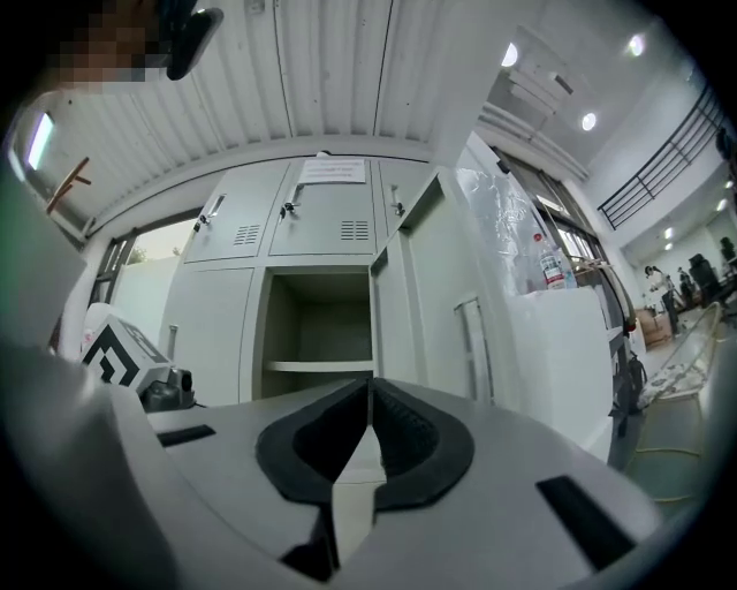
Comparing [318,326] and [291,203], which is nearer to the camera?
[291,203]

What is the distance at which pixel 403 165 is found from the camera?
1.811ft

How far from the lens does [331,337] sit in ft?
2.322

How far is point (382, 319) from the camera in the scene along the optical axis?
33.7cm

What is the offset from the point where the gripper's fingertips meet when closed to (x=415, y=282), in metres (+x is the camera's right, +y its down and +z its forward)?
(0.070, -0.069, 0.139)

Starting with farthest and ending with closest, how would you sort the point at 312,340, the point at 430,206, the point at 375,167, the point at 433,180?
the point at 312,340
the point at 375,167
the point at 430,206
the point at 433,180

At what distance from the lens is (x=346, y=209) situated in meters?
0.445

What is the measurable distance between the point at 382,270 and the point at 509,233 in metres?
0.530

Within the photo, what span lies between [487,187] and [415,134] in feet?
3.736

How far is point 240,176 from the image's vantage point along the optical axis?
1.576 feet

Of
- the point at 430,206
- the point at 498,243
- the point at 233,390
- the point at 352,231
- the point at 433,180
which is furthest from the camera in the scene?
the point at 498,243

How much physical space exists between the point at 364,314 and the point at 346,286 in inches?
9.64

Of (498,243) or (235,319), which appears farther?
(498,243)

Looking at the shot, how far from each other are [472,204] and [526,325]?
1.482 ft

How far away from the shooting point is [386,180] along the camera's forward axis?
50.7 centimetres

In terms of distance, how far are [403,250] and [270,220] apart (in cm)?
38.3

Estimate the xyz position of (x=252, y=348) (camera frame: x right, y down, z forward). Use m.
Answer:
(-0.237, 0.110, 0.301)

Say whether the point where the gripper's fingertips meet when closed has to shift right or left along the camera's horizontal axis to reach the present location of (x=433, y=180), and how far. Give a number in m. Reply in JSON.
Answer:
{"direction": "right", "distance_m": 0.088}

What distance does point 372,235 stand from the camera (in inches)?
16.49

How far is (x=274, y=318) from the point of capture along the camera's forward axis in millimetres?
405

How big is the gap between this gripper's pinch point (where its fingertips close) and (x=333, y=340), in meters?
0.632

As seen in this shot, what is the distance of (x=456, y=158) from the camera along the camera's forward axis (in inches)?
46.92

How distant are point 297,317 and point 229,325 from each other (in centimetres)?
35.7

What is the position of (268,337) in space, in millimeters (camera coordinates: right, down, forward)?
(-235, 100, 361)

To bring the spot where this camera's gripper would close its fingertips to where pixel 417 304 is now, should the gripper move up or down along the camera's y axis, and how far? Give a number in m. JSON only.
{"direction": "up", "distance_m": 0.038}

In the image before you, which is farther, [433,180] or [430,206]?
[430,206]

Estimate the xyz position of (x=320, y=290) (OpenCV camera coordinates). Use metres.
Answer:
(-0.172, -0.009, 0.579)
